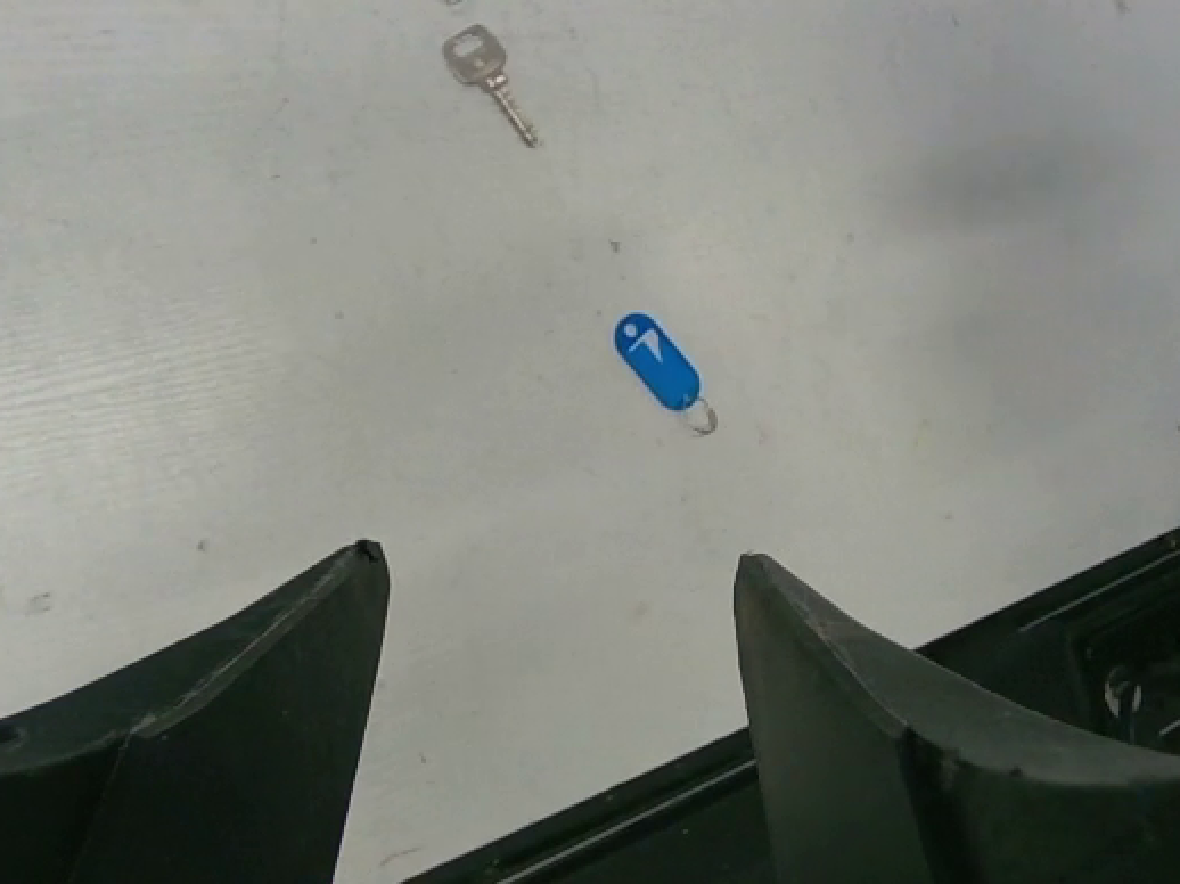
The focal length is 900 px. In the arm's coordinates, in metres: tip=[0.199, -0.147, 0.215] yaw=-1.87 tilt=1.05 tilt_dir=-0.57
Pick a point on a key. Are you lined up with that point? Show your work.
Key: at (477, 58)
Where the gripper would land if lowered straight down: (344, 558)
Offset right in the picture: about 0.044 m
Offset up in the picture: about 0.204 m
Picture right, in the arm's axes = (cos(yaw), sin(yaw)) = (cos(-1.87), sin(-1.87)) = (-0.295, -0.956)
Picture up, in the arm's axes = (-sin(yaw), cos(yaw)) = (0.956, -0.295)
Move = offset right * picture right + offset up * picture up = 0.044 * (-0.295, -0.956) + 0.204 * (0.956, -0.295) = (0.182, -0.102) m
Goal = tip + move = (0.199, -0.147) + (0.182, -0.102) = (0.381, -0.249) m
Length of the move = sqrt(0.182^2 + (-0.102)^2) = 0.209 m
Lined up (within 0.02 m)? 0.209 >= 0.02, so no
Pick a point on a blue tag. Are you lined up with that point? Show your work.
Blue tag: at (643, 342)
Where the gripper would land if lowered straight down: (344, 558)
Offset right in the picture: about 0.122 m
Offset up in the picture: about 0.094 m
Picture right, in the arm's axes = (cos(yaw), sin(yaw)) = (cos(-1.87), sin(-1.87)) = (-0.295, -0.956)
Picture up, in the arm's axes = (-sin(yaw), cos(yaw)) = (0.956, -0.295)
Move = offset right * picture right + offset up * picture up = 0.122 * (-0.295, -0.956) + 0.094 * (0.956, -0.295) = (0.054, -0.144) m
Goal = tip + move = (0.199, -0.147) + (0.054, -0.144) = (0.253, -0.291) m
Length of the move = sqrt(0.054^2 + (-0.144)^2) = 0.154 m
Lined up (within 0.02 m)? 0.154 >= 0.02, so no
